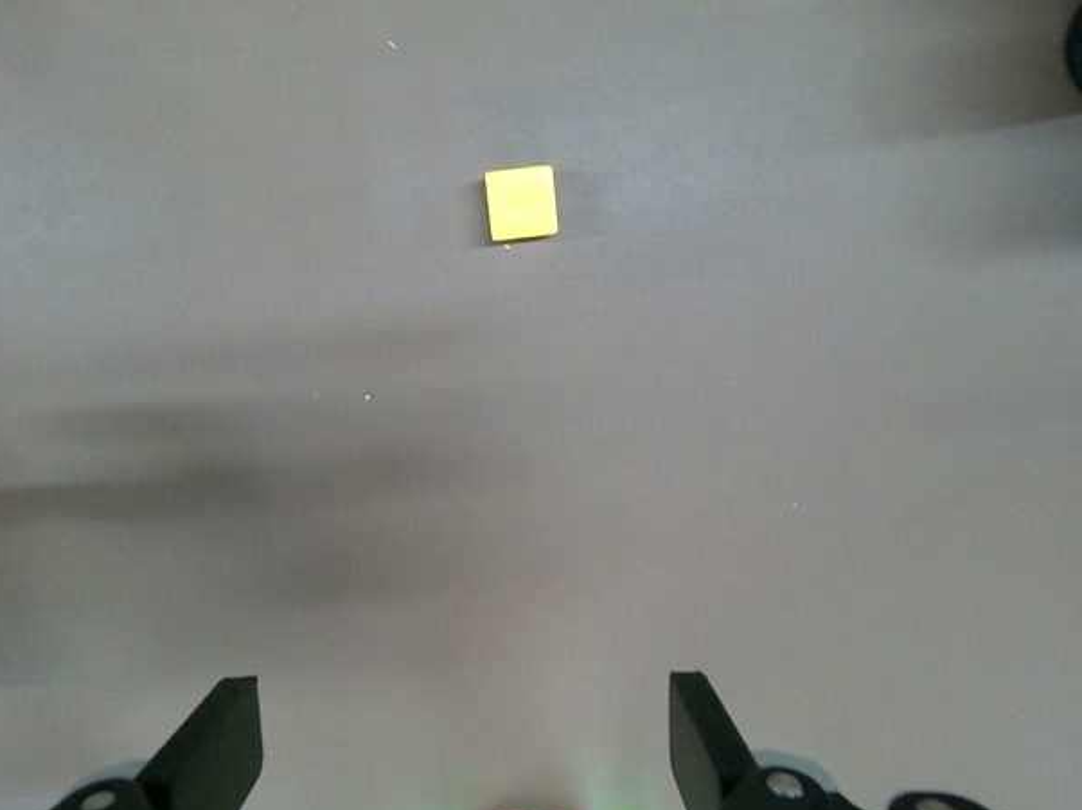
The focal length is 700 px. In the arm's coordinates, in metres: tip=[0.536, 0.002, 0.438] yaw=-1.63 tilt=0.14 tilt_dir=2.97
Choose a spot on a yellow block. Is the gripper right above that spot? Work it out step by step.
Yellow block: pixel (520, 193)
Where the gripper would land: (501, 371)
Error right in the picture ≈ 0.017 m
Error up in the picture ≈ 0.139 m
Picture right, in the arm's axes = (cos(yaw), sin(yaw)) = (cos(-1.63), sin(-1.63)) = (-0.059, -0.998)
Picture up, in the arm's axes = (-sin(yaw), cos(yaw)) = (0.998, -0.059)
Move = error right × picture right + error up × picture up = 0.017 × (-0.059, -0.998) + 0.139 × (0.998, -0.059) = (0.138, -0.025) m
New position = tip + move = (0.536, 0.002) + (0.138, -0.025) = (0.674, -0.023) m
Distance to move = √(0.138² + (-0.025)²) = 0.140 m
Lined up (within 0.02 m)? 0.140 ≥ 0.02, so no
